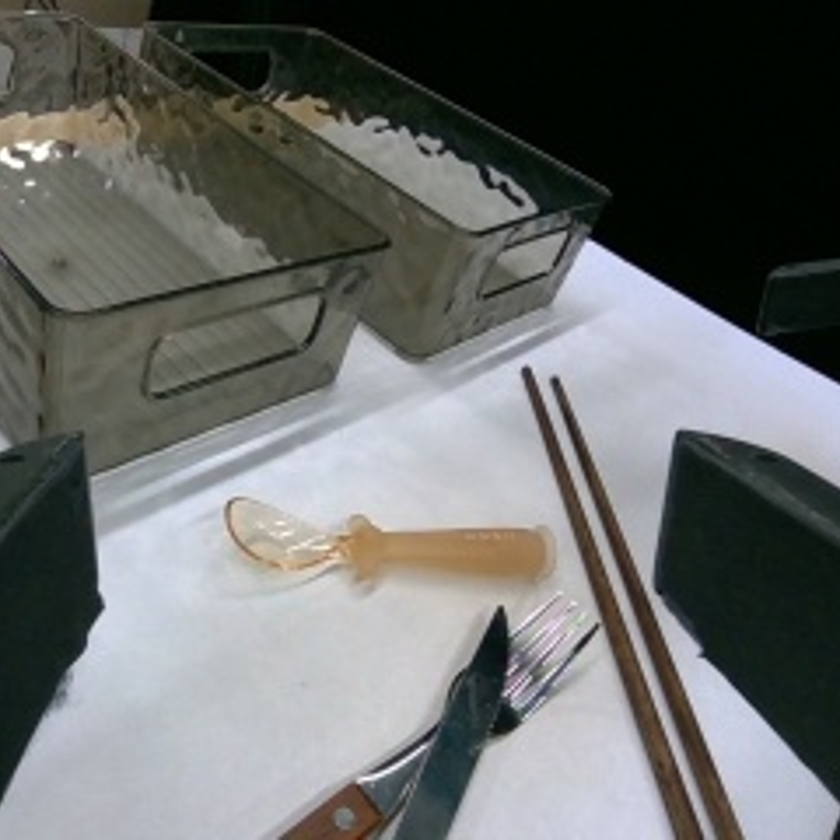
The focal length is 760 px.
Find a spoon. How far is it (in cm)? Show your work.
Location: (512, 551)
Edges: (230, 531), (551, 562)
Apparent span = √((551 − 230)² + (562 − 531)²) = 322 px
Physical span ≈ 12.3 cm
Distance from the camera = focal length × physical span ÷ apparent span = 760 × 12.3 ÷ 322 = 29.0 cm
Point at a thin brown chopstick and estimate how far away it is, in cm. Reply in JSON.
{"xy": [631, 670], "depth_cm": 27.3}
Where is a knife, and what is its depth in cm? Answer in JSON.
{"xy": [474, 698], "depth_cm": 24.2}
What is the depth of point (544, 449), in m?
0.366
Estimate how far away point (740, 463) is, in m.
0.084
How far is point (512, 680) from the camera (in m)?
0.259
